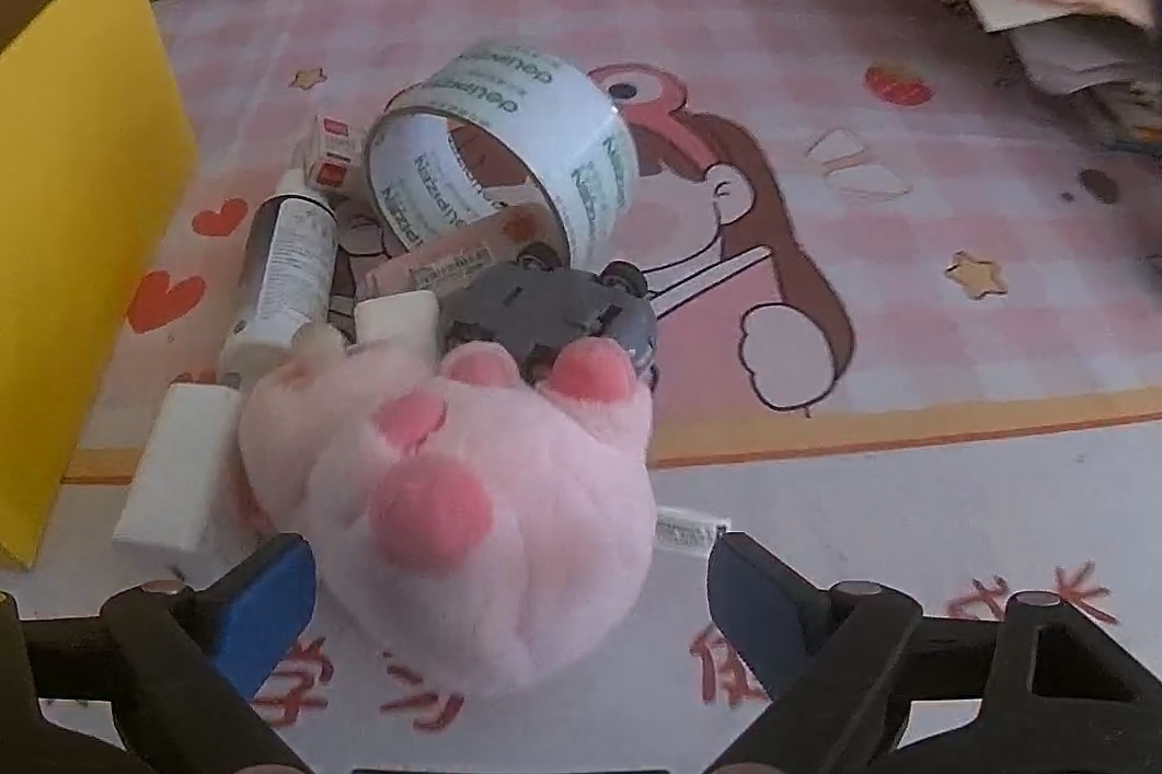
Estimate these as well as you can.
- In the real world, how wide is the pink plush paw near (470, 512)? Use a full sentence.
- Measured across, the pink plush paw near (470, 512) comes to 23 millimeters.
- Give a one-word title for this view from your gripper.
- Clutter
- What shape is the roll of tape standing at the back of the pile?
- It is a ring, like a short hollow cylinder.
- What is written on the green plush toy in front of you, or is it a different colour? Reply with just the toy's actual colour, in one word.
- Pink
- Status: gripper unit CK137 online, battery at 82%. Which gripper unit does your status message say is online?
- Unit CK137
